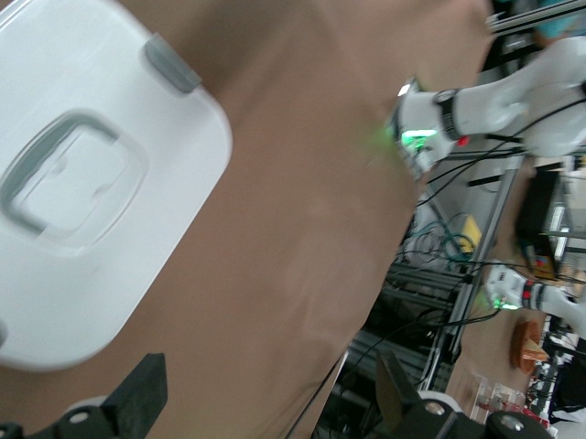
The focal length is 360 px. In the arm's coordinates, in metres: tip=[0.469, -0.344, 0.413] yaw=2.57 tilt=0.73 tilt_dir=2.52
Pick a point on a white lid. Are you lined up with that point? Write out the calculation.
White lid: pixel (87, 178)
Going straight down, the gripper lands at: (111, 263)
Gap right in the image: about -0.014 m
Gap up in the image: about 0.088 m
Image right, in the arm's axes = (cos(yaw), sin(yaw)) = (cos(2.57), sin(2.57)) = (-0.841, 0.541)
Image up, in the arm's axes = (-sin(yaw), cos(yaw)) = (-0.541, -0.841)
Move = gap right * image right + gap up * image up = -0.014 * (-0.841, 0.541) + 0.088 * (-0.541, -0.841) = (-0.036, -0.082) m
Goal = tip + move = (0.469, -0.344) + (-0.036, -0.082) = (0.433, -0.426) m
Distance to move = sqrt((-0.036)^2 + (-0.082)^2) = 0.090 m
Lined up (within 0.02 m)? 0.090 >= 0.02, so no
